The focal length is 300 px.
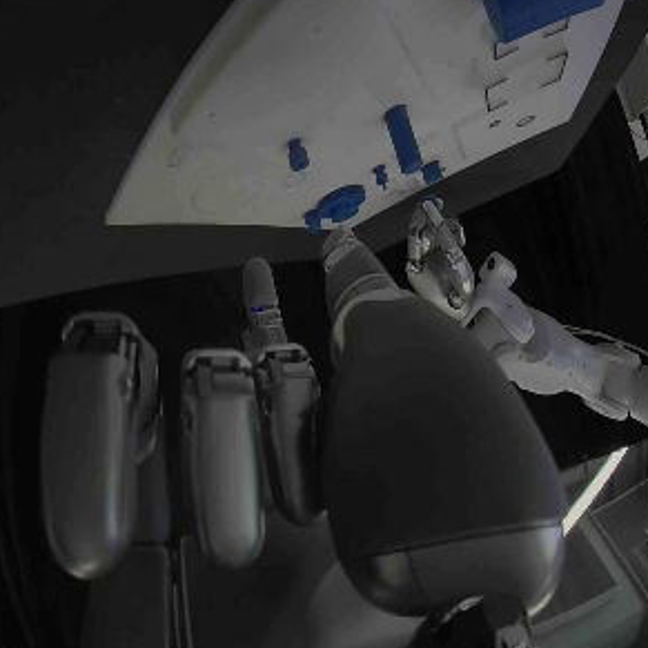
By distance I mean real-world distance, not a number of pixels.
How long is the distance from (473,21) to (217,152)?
6.99 inches

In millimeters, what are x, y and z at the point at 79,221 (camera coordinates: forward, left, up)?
(184, 193, 64)

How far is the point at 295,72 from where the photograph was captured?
12.6 cm

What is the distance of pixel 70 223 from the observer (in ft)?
0.590

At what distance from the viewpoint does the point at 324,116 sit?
0.170 metres

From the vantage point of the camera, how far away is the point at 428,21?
0.418ft

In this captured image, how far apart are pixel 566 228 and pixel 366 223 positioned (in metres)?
1.279

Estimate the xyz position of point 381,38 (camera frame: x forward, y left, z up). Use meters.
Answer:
(0.119, -0.028, 0.112)

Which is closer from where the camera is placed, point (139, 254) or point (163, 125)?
point (163, 125)

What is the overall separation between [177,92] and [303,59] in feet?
0.217

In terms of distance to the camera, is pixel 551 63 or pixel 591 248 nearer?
pixel 551 63

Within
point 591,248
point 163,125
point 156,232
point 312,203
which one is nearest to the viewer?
point 163,125

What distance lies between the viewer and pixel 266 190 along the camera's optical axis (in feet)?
0.874

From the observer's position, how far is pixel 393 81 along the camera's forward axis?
0.153 m

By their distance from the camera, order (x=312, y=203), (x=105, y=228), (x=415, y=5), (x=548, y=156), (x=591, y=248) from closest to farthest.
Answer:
(x=415, y=5), (x=105, y=228), (x=312, y=203), (x=548, y=156), (x=591, y=248)

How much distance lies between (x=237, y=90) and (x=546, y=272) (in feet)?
5.086

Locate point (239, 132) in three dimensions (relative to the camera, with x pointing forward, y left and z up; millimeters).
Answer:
(154, 49, 87)

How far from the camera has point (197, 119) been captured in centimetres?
12.9

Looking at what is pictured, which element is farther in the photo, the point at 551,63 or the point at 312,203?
the point at 312,203

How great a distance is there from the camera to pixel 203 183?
21.3 centimetres

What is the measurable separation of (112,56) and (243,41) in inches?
2.46

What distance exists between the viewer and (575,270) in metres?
1.146

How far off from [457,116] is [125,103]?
0.265 meters
